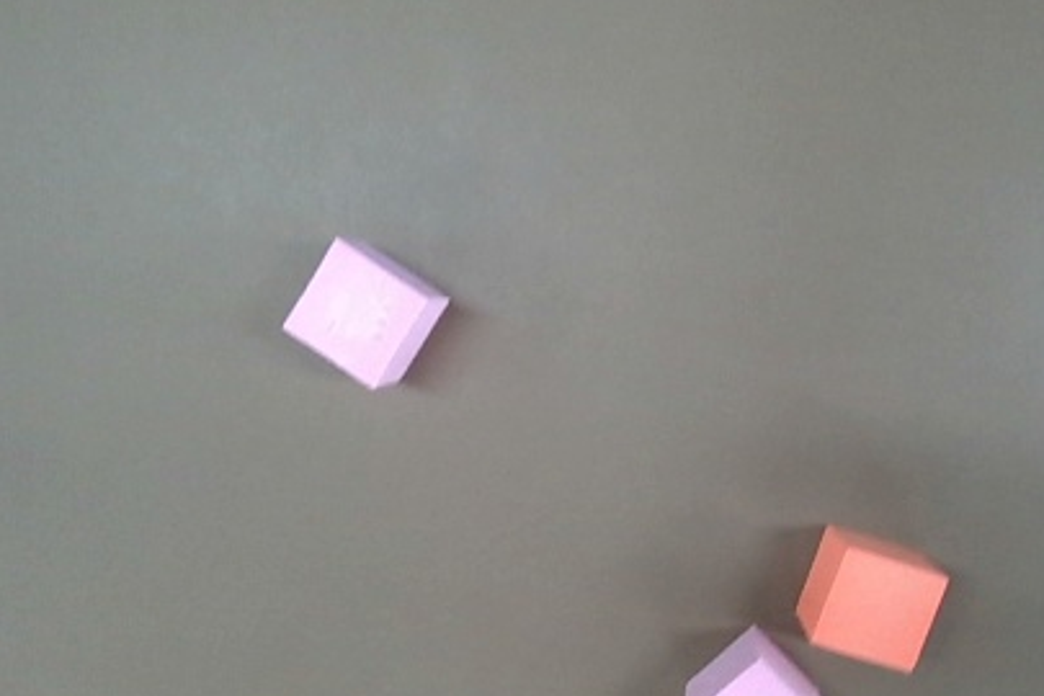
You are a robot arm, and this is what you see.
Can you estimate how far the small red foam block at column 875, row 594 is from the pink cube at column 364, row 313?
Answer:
Approximately 13.0in
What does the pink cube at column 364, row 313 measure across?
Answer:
Approximately 2.7in
